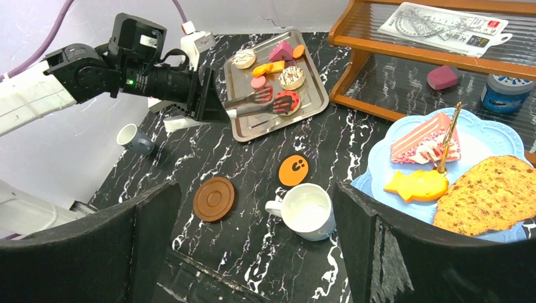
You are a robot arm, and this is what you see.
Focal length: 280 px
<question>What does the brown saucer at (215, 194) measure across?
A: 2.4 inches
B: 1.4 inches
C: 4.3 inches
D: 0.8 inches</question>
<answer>C</answer>
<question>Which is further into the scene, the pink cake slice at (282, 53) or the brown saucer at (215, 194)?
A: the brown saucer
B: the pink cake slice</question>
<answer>B</answer>
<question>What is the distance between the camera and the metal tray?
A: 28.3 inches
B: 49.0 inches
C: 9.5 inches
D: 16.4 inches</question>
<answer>A</answer>
